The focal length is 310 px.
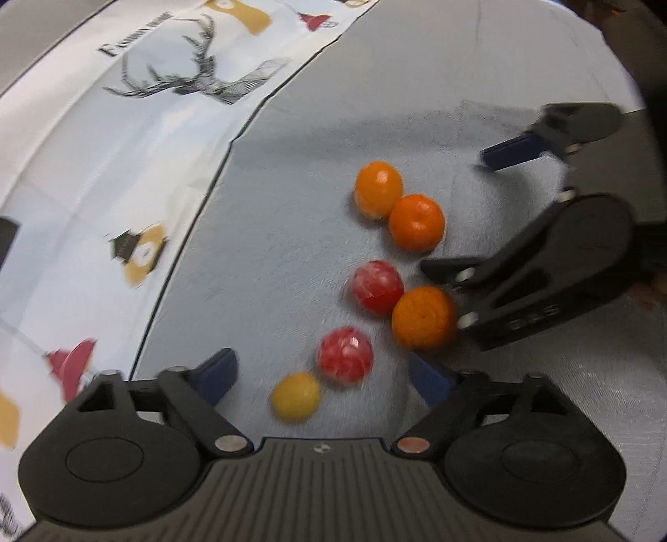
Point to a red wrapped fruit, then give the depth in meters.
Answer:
(376, 287), 0.169 meters

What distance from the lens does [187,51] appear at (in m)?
0.290

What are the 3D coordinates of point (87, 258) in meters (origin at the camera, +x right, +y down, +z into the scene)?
(-0.233, -0.021, 0.239)

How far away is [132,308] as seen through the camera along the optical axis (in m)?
0.227

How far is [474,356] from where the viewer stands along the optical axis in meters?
0.151

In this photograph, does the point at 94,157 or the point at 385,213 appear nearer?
the point at 385,213

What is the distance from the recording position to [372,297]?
170 mm

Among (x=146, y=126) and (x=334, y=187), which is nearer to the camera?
(x=334, y=187)

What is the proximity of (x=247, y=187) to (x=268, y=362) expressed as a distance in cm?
14.7

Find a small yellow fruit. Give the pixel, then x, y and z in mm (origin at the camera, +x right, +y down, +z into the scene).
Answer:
(296, 395), at (-15, 61, 154)

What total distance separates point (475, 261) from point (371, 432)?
4.05 inches

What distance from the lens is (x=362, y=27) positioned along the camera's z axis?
364 millimetres

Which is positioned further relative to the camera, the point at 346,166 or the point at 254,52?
the point at 254,52

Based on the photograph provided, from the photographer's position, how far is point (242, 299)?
204 millimetres

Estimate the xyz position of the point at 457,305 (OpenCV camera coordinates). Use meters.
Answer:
(0.071, 0.014, 0.156)

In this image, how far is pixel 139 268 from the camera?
241mm

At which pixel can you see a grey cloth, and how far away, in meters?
[271,208], 0.231 meters

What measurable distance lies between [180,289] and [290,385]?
0.124 metres

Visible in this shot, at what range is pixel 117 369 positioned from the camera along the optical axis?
0.207 m

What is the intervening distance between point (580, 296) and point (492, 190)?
0.424ft
